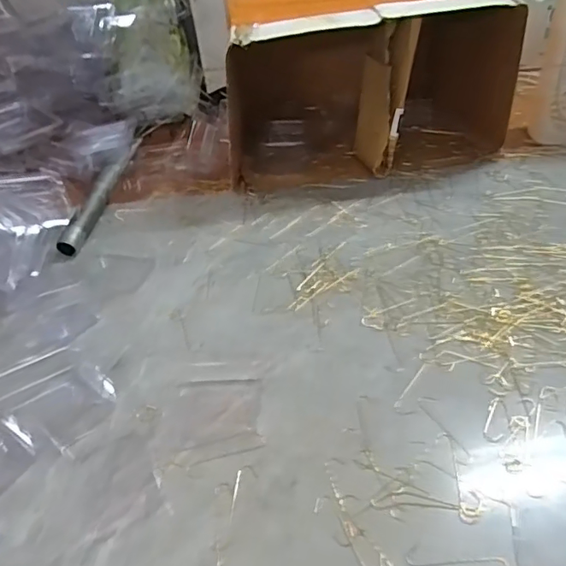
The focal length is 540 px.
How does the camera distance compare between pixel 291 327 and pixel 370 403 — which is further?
pixel 291 327

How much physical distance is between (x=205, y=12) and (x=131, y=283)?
0.501 meters

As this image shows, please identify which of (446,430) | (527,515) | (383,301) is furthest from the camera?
(383,301)

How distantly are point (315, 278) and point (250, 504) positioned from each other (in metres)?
0.242

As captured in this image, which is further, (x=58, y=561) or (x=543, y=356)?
(x=543, y=356)

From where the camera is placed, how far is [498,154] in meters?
0.714

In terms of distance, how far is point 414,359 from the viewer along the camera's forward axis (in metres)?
0.465

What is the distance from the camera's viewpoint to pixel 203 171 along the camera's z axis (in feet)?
2.415

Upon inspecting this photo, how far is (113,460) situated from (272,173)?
0.419m

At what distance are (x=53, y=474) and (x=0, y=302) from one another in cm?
20.3

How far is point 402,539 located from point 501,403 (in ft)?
0.456

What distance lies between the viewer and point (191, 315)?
0.539 metres

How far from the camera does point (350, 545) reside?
35.7 centimetres

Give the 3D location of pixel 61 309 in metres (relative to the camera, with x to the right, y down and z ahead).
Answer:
(-0.225, 0.026, 0.553)

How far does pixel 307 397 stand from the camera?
447mm

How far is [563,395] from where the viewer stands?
42.6 cm

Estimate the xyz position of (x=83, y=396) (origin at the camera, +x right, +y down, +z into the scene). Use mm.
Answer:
(-174, 99, 478)

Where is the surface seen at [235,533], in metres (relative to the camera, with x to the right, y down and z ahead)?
(-0.032, 0.170, 0.371)

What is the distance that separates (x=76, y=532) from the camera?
384 millimetres

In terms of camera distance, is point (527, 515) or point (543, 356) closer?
point (527, 515)

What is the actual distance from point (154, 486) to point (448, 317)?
29.0cm

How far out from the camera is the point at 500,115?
67.2 centimetres

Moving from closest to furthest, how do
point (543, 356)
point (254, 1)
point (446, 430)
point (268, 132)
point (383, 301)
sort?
point (446, 430) → point (543, 356) → point (383, 301) → point (254, 1) → point (268, 132)
